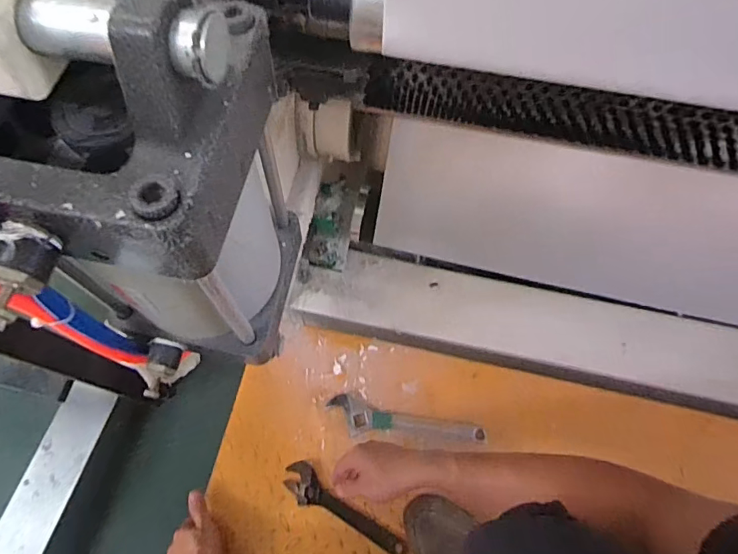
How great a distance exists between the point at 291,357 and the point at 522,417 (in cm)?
37.4

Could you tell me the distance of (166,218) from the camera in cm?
18.8

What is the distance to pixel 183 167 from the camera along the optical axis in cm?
20.0

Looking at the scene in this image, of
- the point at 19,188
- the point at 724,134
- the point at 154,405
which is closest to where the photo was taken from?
the point at 19,188

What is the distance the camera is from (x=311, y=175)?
73.4cm

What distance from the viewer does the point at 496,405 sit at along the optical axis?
78.7cm

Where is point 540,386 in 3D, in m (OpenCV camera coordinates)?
(0.264, 0.167, 0.783)

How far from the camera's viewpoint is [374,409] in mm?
776

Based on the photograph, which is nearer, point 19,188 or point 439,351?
point 19,188

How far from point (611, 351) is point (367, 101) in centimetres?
72.2

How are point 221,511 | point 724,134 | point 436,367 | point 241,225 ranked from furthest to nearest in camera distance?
1. point 436,367
2. point 221,511
3. point 724,134
4. point 241,225

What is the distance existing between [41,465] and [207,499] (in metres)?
0.427

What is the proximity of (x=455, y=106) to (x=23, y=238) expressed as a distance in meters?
0.378

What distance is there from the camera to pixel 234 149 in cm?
23.1

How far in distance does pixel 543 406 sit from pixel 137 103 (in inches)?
29.34

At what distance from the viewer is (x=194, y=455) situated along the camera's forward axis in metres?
1.111

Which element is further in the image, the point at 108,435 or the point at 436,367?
the point at 108,435

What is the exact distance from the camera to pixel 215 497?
2.358 feet

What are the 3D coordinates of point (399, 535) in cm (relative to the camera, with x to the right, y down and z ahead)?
(4.1, 35.9, 71.0)

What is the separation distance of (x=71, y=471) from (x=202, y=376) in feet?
0.985

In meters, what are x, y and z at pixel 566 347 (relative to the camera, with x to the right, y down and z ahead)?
(0.366, 0.127, 0.937)

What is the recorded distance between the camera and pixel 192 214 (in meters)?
0.198

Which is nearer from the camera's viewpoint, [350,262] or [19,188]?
[19,188]
